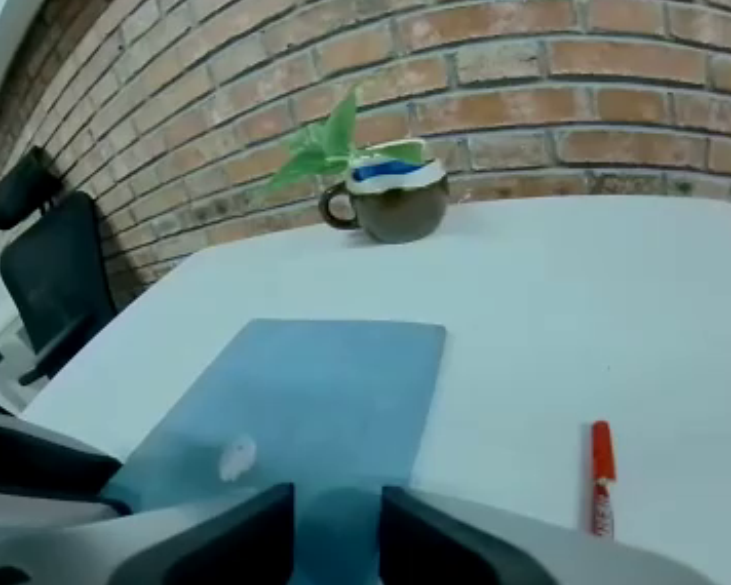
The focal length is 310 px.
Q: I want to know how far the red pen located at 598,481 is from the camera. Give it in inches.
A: Approx. 3.5 in
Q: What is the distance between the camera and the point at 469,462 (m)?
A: Approx. 0.114 m
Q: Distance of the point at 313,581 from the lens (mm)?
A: Approx. 94 mm
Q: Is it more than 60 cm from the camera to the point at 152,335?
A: No
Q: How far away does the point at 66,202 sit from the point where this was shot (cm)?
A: Approx. 68.2 cm
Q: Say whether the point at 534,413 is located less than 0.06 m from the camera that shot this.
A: No
